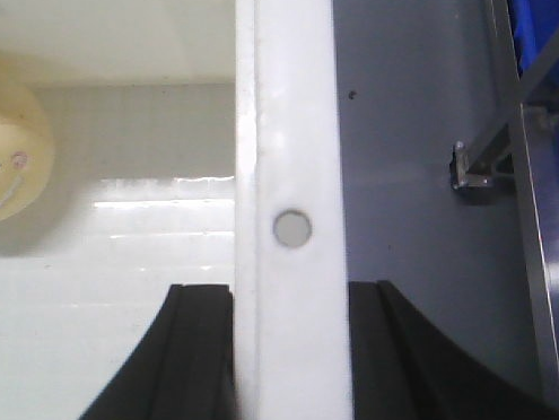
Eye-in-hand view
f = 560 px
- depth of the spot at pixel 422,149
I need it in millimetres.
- 1174 mm.
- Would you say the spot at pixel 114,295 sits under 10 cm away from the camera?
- No.
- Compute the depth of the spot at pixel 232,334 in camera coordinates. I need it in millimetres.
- 95 mm.
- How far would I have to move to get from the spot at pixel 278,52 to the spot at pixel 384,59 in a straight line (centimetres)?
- 117.8 cm.
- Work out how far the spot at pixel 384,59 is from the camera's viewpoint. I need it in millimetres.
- 1222 mm.
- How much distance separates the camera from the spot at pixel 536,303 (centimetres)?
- 78.0 cm.
